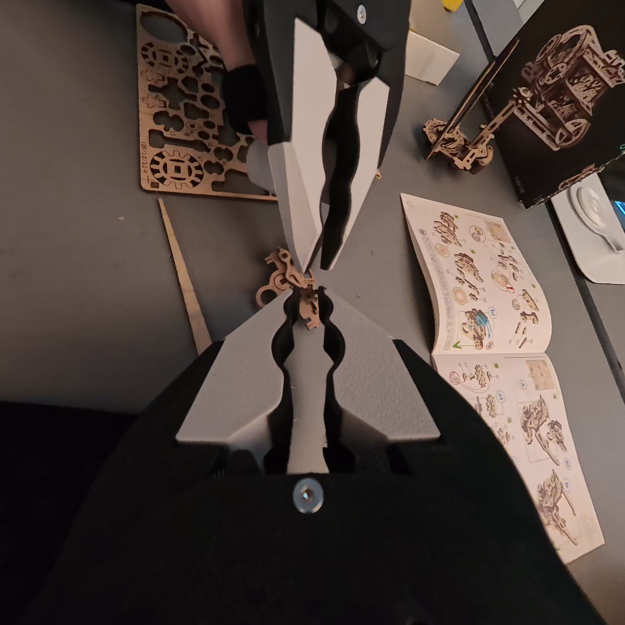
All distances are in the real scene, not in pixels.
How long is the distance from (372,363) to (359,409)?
1.9 cm

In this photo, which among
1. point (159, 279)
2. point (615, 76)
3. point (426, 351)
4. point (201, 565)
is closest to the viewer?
point (201, 565)

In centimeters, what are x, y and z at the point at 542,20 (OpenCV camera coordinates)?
(25.1, -31.9, 28.7)

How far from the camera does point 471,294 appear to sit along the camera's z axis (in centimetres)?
21.8

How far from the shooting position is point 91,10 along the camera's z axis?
0.183m

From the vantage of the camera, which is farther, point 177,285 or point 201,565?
point 177,285

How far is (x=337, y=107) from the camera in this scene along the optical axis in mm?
139

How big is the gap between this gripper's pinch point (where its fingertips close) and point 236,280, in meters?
0.049

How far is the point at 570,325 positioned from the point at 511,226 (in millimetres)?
124

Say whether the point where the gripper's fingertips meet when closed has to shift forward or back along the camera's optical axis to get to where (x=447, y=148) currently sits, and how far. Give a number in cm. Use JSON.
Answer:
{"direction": "forward", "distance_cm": 11.5}

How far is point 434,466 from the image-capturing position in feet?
0.192

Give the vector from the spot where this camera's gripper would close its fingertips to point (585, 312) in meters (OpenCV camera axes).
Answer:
(0.315, 0.013, 0.149)

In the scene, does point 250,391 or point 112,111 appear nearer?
point 250,391

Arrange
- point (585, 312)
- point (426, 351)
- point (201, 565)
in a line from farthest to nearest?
point (585, 312), point (426, 351), point (201, 565)

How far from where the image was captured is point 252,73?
122mm

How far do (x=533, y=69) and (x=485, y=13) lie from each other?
0.978ft

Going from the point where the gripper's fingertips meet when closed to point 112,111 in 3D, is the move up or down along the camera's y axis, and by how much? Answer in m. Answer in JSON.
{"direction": "up", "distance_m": 0.115}

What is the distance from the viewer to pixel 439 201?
0.865ft

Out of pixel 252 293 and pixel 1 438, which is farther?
pixel 252 293

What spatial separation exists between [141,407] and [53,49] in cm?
22.9

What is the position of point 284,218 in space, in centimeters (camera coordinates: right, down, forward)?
(-1.5, -4.9, 13.7)

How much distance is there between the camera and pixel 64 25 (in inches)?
6.81

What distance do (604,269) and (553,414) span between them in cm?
24.8

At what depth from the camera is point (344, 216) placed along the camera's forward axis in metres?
0.150

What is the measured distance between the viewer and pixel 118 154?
0.530 feet

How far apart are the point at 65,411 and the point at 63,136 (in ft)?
0.510

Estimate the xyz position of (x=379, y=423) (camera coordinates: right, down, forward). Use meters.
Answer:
(0.017, 0.028, 0.067)
